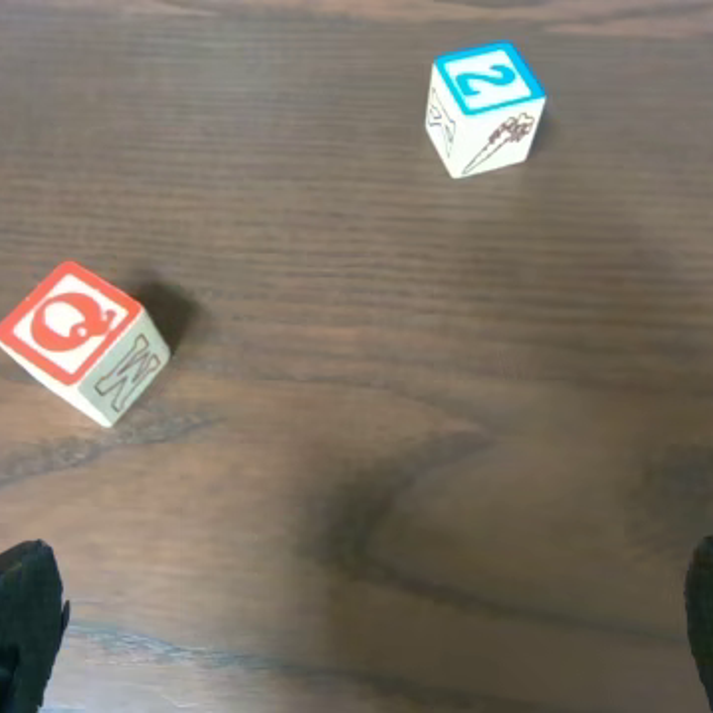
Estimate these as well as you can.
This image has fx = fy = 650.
To grasp the block at (486, 98), the gripper must open about 4 centimeters.
The estimated depth of the block at (486, 98) from the camera is 21 centimeters.
